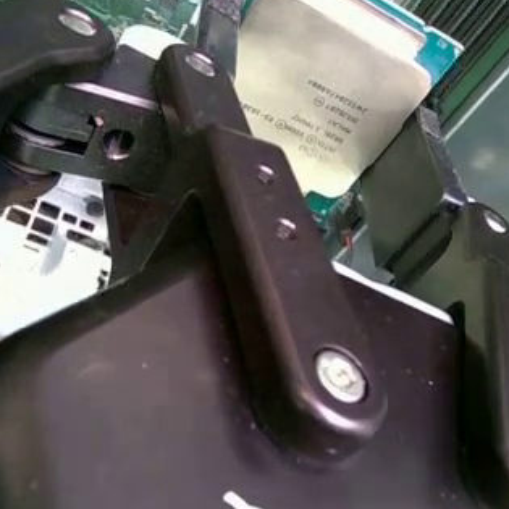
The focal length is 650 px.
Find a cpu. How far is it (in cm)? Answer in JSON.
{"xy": [338, 60], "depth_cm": 12.7}
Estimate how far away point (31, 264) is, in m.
0.317
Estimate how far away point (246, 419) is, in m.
0.061
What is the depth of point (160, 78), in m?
0.099
